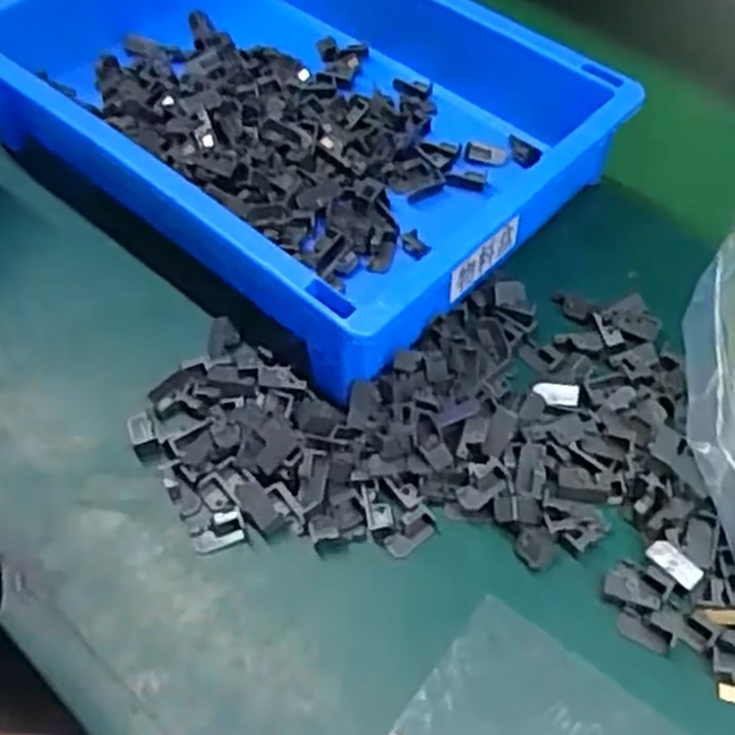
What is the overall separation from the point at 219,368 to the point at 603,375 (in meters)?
0.18

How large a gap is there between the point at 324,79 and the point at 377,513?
10.55 inches

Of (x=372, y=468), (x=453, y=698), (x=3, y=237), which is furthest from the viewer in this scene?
(x=3, y=237)

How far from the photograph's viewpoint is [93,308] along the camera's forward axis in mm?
459

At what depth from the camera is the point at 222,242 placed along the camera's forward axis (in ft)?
1.27

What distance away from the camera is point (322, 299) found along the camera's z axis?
1.186 ft

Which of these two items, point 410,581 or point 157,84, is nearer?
point 410,581

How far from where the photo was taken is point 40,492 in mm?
395

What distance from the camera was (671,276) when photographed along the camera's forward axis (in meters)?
0.45

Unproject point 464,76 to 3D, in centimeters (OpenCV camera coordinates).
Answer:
(6.1, -18.2, 54.7)

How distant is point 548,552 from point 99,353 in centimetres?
22.9

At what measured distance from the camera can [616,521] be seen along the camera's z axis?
37.0 cm

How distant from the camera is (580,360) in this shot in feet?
1.37

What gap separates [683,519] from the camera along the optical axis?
1.193 ft

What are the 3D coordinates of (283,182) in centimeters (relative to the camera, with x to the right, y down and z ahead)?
(-4.3, -9.5, 46.0)

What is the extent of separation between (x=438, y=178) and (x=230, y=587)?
0.23 meters

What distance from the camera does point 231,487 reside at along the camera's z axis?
381 mm

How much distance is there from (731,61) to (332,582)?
0.54 m

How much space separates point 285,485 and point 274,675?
0.241 feet

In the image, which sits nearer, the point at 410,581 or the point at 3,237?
the point at 410,581

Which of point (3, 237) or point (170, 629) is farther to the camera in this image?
point (3, 237)

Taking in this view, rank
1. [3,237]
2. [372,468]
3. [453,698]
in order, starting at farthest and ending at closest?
[3,237], [372,468], [453,698]

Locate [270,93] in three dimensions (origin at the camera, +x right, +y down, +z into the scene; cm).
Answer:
(-5.4, -15.3, 49.5)
